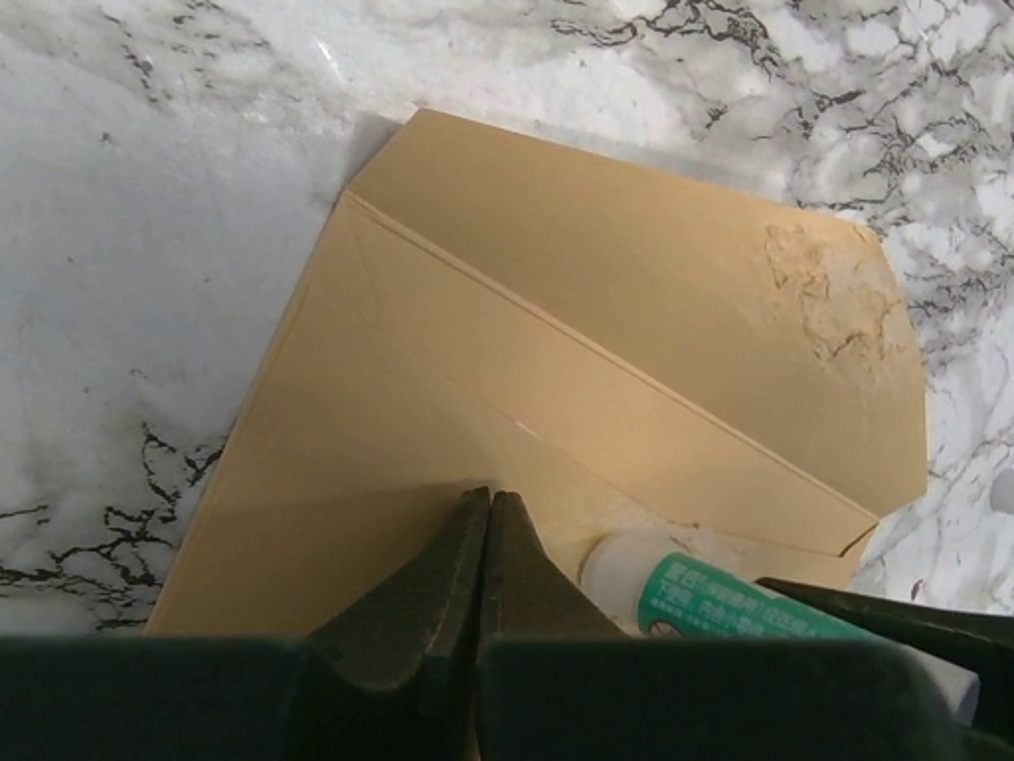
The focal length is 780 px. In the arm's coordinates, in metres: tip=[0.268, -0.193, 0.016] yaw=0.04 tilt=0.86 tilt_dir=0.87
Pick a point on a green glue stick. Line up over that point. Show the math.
Green glue stick: pixel (653, 590)
Where the gripper would land: (473, 499)
Offset right in the picture ≈ 0.030 m
Offset up in the picture ≈ -0.021 m
Picture right, in the arm's axes = (cos(yaw), sin(yaw)) = (cos(0.04), sin(0.04)) = (0.999, 0.040)
Picture up, in the arm's axes = (-sin(yaw), cos(yaw)) = (-0.040, 0.999)
Move = offset right * picture right + offset up * picture up = 0.030 * (0.999, 0.040) + (-0.021) * (-0.040, 0.999) = (0.031, -0.020) m
New position = tip + move = (0.268, -0.193) + (0.031, -0.020) = (0.299, -0.213) m
Length of the move = sqrt(0.031^2 + (-0.020)^2) = 0.037 m
Lined up already (within 0.02 m)? 0.037 >= 0.02, so no
